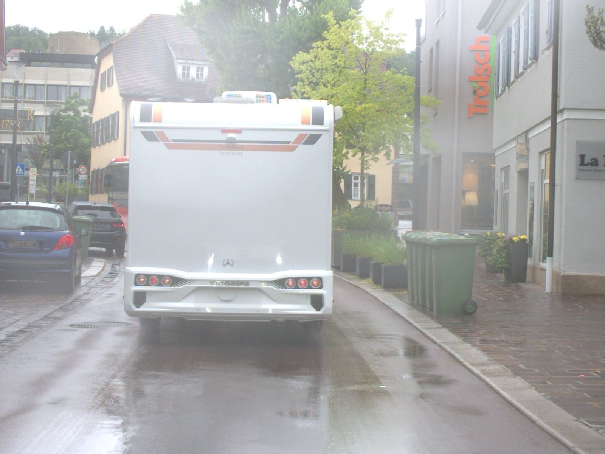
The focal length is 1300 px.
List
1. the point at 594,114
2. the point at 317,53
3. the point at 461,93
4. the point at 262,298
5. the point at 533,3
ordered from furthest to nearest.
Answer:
the point at 461,93
the point at 317,53
the point at 533,3
the point at 594,114
the point at 262,298

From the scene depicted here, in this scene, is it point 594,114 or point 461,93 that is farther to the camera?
point 461,93

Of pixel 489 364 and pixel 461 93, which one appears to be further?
pixel 461 93

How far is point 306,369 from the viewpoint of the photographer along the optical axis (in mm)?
13479

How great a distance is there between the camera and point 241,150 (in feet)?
44.6

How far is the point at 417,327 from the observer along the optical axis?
54.0 ft

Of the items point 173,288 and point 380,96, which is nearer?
point 173,288

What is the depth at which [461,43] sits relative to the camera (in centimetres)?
3839

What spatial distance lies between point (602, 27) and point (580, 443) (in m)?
10.4

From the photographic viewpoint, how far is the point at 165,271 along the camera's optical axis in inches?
534

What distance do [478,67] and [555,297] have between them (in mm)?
17580

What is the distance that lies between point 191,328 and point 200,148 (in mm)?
1873

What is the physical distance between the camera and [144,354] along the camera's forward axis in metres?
13.4

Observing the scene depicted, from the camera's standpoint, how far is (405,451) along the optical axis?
8.16 m

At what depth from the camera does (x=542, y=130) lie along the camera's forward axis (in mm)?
26179

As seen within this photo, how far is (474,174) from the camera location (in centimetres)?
4774

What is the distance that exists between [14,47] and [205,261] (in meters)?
29.9

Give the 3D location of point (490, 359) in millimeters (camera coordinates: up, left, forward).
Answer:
(-1296, -1854, 12811)

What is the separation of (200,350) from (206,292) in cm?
61

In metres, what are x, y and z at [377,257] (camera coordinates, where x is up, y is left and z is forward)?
(-0.62, -1.56, 26.92)

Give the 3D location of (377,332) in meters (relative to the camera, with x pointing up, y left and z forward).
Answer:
(-1.25, -0.90, 15.58)

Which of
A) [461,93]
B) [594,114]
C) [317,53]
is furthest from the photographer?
[461,93]

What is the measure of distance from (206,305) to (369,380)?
8.75ft
